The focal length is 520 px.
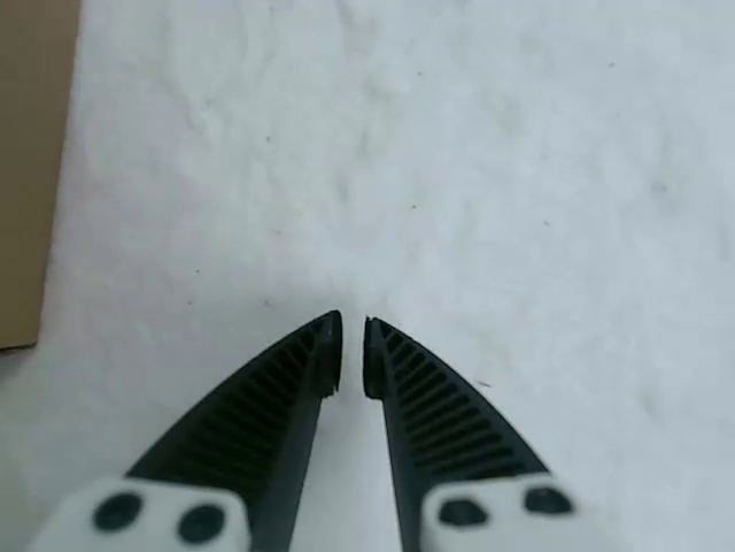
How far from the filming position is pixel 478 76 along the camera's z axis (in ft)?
0.463

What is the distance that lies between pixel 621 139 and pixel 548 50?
0.031 meters

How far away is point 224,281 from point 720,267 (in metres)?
0.132

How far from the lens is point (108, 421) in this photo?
136 millimetres

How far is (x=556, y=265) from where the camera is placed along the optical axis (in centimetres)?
14.0

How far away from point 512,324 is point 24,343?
0.126m

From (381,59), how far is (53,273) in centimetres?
10.4

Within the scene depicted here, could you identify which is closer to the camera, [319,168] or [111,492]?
[111,492]

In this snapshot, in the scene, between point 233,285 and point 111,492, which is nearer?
point 111,492

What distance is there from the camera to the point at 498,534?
0.071m

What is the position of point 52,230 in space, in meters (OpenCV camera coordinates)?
(-0.082, -0.010, 0.139)

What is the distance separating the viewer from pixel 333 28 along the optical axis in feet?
0.463

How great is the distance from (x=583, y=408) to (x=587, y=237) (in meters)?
0.045

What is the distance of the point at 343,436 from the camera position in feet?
0.446

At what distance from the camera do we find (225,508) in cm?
7.4

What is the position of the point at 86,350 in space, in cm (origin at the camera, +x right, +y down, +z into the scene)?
(-7.1, 2.1, 13.7)

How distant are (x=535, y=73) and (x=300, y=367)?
3.92 inches

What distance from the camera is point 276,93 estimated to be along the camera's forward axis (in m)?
0.140

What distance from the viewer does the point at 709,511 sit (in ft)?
0.448

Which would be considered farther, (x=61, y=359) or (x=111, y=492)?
(x=61, y=359)

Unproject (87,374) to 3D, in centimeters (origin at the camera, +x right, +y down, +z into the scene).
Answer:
(-7.1, 2.7, 13.6)
